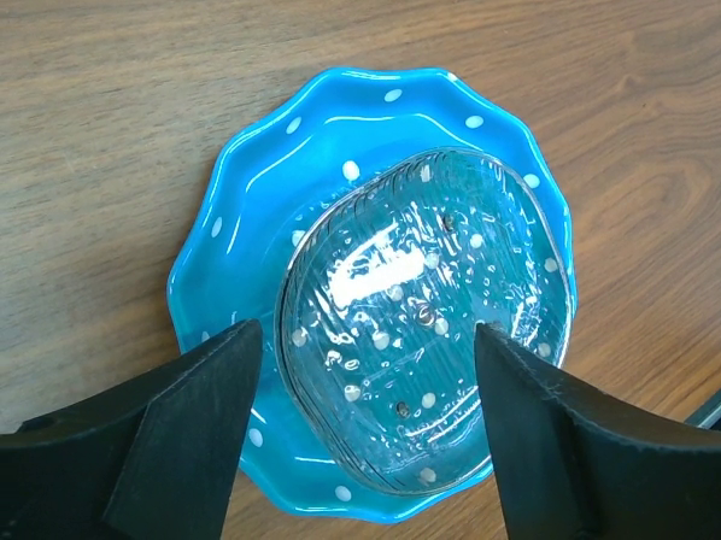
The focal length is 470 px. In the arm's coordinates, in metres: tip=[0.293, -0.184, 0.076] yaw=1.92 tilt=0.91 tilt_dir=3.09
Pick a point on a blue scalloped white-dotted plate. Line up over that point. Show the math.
Blue scalloped white-dotted plate: pixel (355, 123)
Where the gripper would land: (325, 314)
Error right in the image ≈ 0.017 m
Error up in the image ≈ 0.078 m
Image right, in the arm's axes = (cos(yaw), sin(yaw)) = (cos(1.92), sin(1.92)) = (-0.342, 0.940)
Image up, in the arm's axes = (-sin(yaw), cos(yaw)) = (-0.940, -0.342)
Move = error right × image right + error up × image up = 0.017 × (-0.342, 0.940) + 0.078 × (-0.940, -0.342) = (-0.079, -0.011) m
New position = tip + move = (0.293, -0.184) + (-0.079, -0.011) = (0.214, -0.195) m
Length of the move = √((-0.079)² + (-0.011)²) = 0.080 m
Already lined up (within 0.02 m)? 0.080 ≥ 0.02, so no
